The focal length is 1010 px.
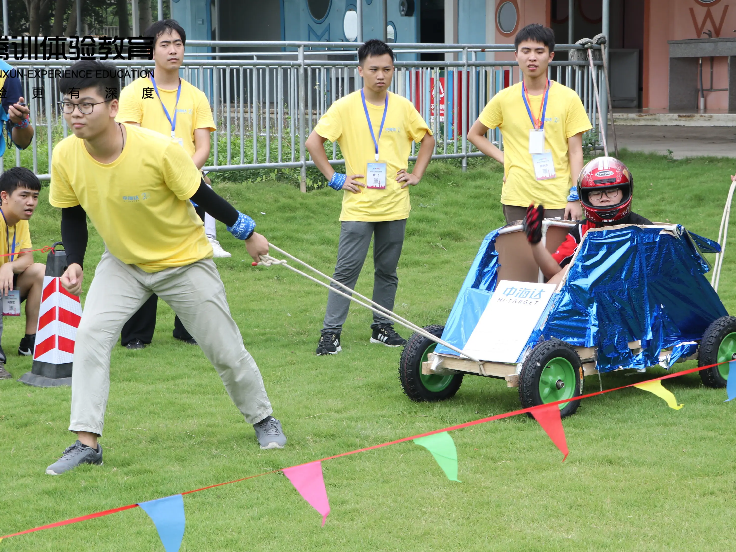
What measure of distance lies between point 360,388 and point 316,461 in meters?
2.09

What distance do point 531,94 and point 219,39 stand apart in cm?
2056

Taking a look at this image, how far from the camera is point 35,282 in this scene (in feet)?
22.1

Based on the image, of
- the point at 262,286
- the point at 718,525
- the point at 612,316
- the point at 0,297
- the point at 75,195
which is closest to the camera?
the point at 718,525

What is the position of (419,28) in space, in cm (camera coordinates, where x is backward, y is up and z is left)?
(-2190, 535, -112)

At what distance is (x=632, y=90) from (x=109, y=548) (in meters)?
19.8

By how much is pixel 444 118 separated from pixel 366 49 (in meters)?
6.48

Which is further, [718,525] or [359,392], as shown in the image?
[359,392]

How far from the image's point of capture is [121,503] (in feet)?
12.9

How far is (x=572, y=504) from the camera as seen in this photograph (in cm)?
383

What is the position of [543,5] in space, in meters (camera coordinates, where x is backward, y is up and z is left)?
(-20.83, 5.58, -3.62)

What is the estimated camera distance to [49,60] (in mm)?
10460

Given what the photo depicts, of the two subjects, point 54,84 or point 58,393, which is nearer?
point 58,393

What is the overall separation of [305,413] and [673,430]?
1824mm

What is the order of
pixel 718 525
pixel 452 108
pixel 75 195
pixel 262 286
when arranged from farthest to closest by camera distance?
pixel 452 108
pixel 262 286
pixel 75 195
pixel 718 525

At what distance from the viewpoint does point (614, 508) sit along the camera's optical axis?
12.4 ft

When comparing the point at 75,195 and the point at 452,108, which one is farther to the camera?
the point at 452,108

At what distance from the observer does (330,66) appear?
12134 millimetres

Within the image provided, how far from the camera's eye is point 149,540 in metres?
3.56

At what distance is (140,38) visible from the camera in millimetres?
9601

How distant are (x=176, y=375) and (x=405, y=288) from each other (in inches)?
126

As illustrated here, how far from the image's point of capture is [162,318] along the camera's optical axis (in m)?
7.96

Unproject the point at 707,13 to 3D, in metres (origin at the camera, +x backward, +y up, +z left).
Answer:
(-18.91, 4.95, -6.39)
